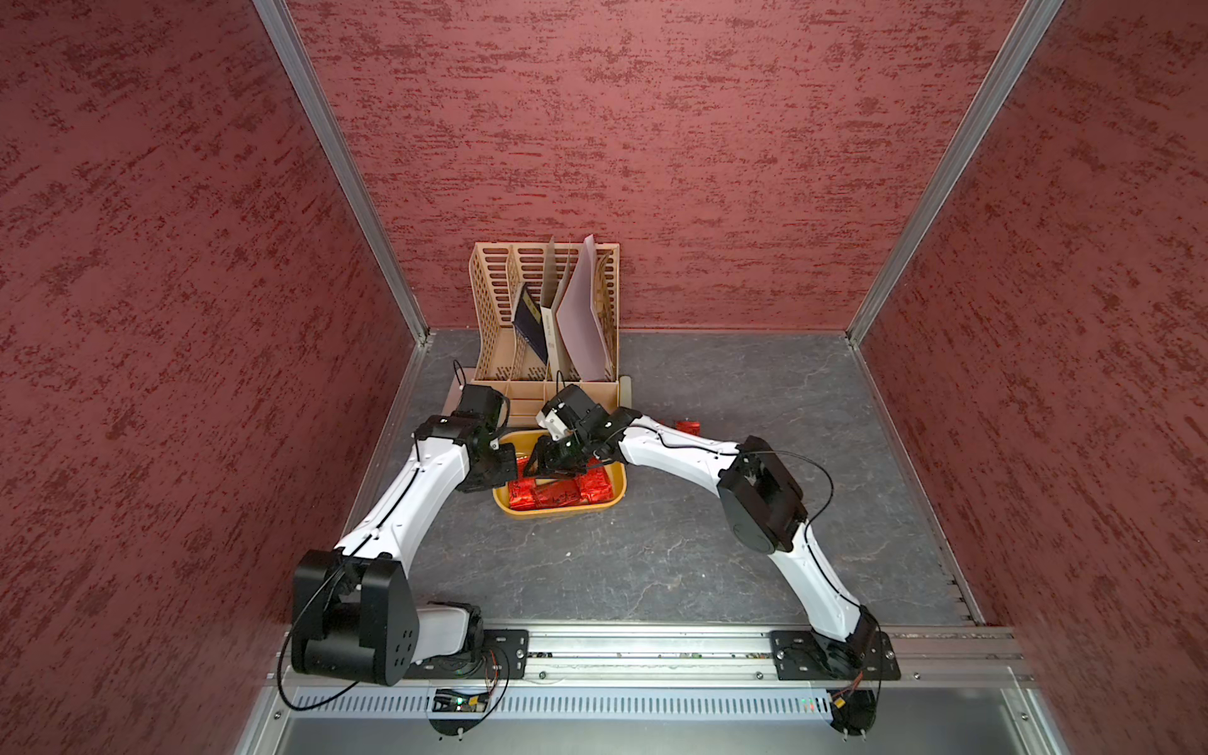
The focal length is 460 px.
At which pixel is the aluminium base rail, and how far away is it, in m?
(601, 693), 0.742 m
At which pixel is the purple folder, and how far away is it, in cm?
(579, 317), 96.5 cm
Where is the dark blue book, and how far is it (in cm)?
(528, 318), 101.5 cm
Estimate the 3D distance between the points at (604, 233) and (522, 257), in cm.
20.1
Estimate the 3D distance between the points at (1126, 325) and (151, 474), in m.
1.253
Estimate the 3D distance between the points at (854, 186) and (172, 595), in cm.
130.8
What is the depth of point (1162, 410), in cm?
56.7
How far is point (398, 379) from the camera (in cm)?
118.9
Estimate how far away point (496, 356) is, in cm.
116.9
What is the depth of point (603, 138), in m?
0.870
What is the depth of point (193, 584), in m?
0.603
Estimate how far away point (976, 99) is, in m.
0.819
